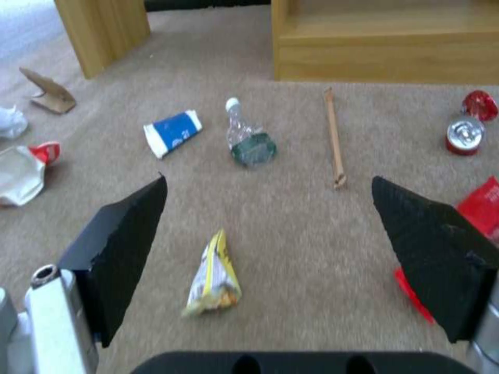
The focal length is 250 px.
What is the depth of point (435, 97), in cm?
55.1
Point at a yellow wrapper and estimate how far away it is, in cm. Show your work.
Location: (215, 289)
Edge pixels: (197, 270), (238, 284)
Size in the image = √((238 − 197)² + (284 − 270)²) = 43 px
Real size ≈ 5.7 cm
Depth = focal length × real size / size in the image = 250 × 5.7 / 43 = 33.1 cm
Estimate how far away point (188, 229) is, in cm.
41.3
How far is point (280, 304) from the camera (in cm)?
32.0
